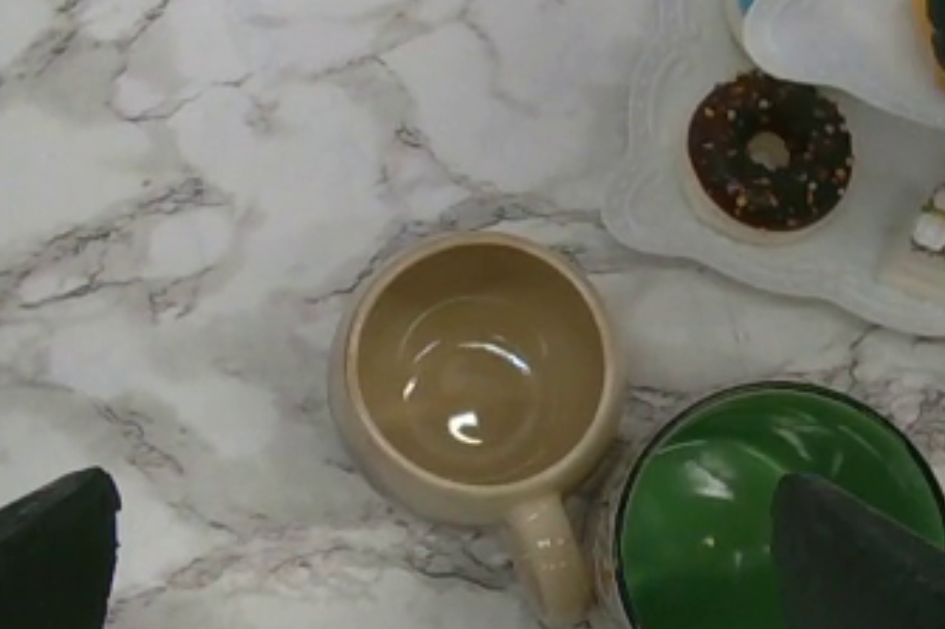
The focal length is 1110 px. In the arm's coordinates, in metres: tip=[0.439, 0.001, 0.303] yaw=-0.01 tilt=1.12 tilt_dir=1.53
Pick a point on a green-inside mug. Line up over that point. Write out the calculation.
Green-inside mug: pixel (681, 540)
Going straight down, the gripper lands at: (431, 585)
Offset right in the picture ~ 0.090 m
Offset up in the picture ~ 0.014 m
Picture right, in the arm's axes = (cos(yaw), sin(yaw)) = (cos(-0.01), sin(-0.01)) = (1.000, -0.010)
Picture up, in the arm's axes = (-sin(yaw), cos(yaw)) = (0.010, 1.000)
Move = offset right * picture right + offset up * picture up = 0.090 * (1.000, -0.010) + 0.014 * (0.010, 1.000) = (0.090, 0.013) m
Goal = tip + move = (0.439, 0.001) + (0.090, 0.013) = (0.529, 0.014) m
Distance to move = sqrt(0.090**2 + 0.013**2) = 0.091 m
Already lined up (within 0.02 m)? 0.091 >= 0.02, so no
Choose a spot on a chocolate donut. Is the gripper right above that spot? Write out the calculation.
Chocolate donut: pixel (768, 139)
Going straight down, the gripper lands at: (431, 585)
Offset right in the picture ~ 0.133 m
Offset up in the picture ~ 0.172 m
Picture right, in the arm's axes = (cos(yaw), sin(yaw)) = (cos(-0.01), sin(-0.01)) = (1.000, -0.010)
Picture up, in the arm's axes = (-sin(yaw), cos(yaw)) = (0.010, 1.000)
Move = offset right * picture right + offset up * picture up = 0.133 * (1.000, -0.010) + 0.172 * (0.010, 1.000) = (0.135, 0.171) m
Goal = tip + move = (0.439, 0.001) + (0.135, 0.171) = (0.574, 0.172) m
Distance to move = sqrt(0.135**2 + 0.171**2) = 0.218 m
Lined up (within 0.02 m)? 0.218 >= 0.02, so no
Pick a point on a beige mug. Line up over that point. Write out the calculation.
Beige mug: pixel (478, 379)
Going straight down, the gripper lands at: (431, 585)
Offset right in the picture ~ 0.017 m
Offset up in the picture ~ 0.076 m
Picture right, in the arm's axes = (cos(yaw), sin(yaw)) = (cos(-0.01), sin(-0.01)) = (1.000, -0.010)
Picture up, in the arm's axes = (-sin(yaw), cos(yaw)) = (0.010, 1.000)
Move = offset right * picture right + offset up * picture up = 0.017 * (1.000, -0.010) + 0.076 * (0.010, 1.000) = (0.018, 0.076) m
Goal = tip + move = (0.439, 0.001) + (0.018, 0.076) = (0.457, 0.077) m
Distance to move = sqrt(0.018**2 + 0.076**2) = 0.078 m
Already lined up (within 0.02 m)? 0.078 >= 0.02, so no
